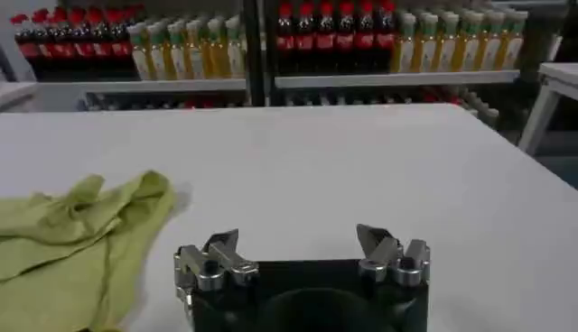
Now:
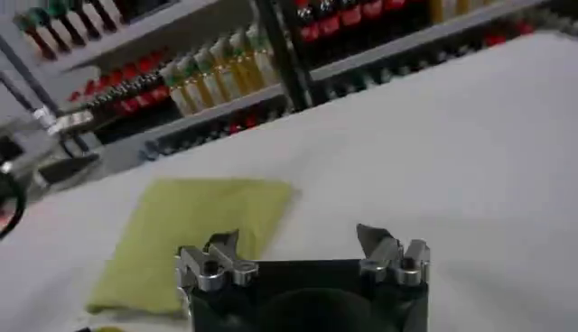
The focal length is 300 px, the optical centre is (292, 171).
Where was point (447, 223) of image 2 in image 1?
[341, 221]
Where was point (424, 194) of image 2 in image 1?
[333, 198]
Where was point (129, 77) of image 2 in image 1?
[91, 21]
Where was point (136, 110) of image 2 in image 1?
[90, 57]
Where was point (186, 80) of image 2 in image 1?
[153, 45]
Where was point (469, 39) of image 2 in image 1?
[413, 94]
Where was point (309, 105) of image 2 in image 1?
[267, 106]
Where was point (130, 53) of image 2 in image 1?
out of view
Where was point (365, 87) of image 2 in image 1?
[323, 106]
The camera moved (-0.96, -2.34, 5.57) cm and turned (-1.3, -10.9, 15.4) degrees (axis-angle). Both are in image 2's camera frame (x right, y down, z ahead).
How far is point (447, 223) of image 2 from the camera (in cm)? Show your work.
Same point in image 1: (341, 221)
Lens distortion: small
Without the rotation = (341, 221) rotated by (1.3, 10.9, -15.4) degrees = (413, 193)
Shift in x = 413 − 447 = -34 px
Pixels from centre = 413 − 292 = 121 px
Depth = (focal length × move right − pixels from centre × move ahead) / shift = (300 × (-0.96) − 121 × 5.57) / (-34) = (-288 − 673.97) / (-34) = -961.97 / (-34) = 28.3 cm
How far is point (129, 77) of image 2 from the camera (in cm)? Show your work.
Same point in image 1: (91, 21)
Lens distortion: small
Without the rotation = (91, 21) rotated by (1.3, 10.9, -15.4) degrees = (134, 75)
Shift in x = 134 − 129 = 5 px, too small to triangulate
Estimated depth ≈ 115.2 cm
